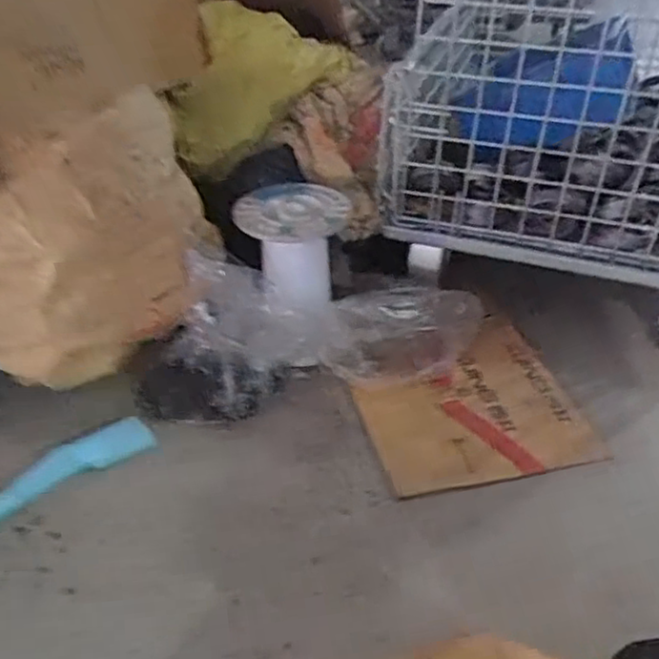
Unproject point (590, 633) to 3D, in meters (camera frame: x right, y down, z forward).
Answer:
(0.273, 0.318, 0.719)

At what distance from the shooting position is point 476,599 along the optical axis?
75.7 cm

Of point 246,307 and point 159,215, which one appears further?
point 246,307

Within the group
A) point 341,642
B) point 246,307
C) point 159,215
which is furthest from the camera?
point 246,307

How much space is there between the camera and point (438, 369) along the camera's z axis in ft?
3.416

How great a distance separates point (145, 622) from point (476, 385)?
0.565 meters

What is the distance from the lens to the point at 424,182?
1125 millimetres

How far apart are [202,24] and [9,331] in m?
0.724

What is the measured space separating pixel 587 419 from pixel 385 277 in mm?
421

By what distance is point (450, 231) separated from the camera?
45.75 inches

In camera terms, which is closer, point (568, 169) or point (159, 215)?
point (159, 215)

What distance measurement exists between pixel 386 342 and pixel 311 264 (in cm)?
16.8

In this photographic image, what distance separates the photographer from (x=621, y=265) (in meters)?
1.102

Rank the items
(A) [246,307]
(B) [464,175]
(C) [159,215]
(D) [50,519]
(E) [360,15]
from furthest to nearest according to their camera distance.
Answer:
1. (E) [360,15]
2. (B) [464,175]
3. (A) [246,307]
4. (C) [159,215]
5. (D) [50,519]

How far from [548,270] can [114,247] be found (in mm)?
700

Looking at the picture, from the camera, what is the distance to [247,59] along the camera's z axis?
1.142 meters

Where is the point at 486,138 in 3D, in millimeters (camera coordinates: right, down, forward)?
(244, -295, 1054)

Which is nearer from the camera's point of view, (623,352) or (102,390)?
(102,390)

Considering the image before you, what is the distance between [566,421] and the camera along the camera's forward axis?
3.233 ft

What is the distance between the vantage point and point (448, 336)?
1068 mm

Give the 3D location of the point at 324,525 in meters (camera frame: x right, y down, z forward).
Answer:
(-0.006, 0.239, 0.828)

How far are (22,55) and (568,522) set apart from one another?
915 mm

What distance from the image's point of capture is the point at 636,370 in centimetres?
109.4
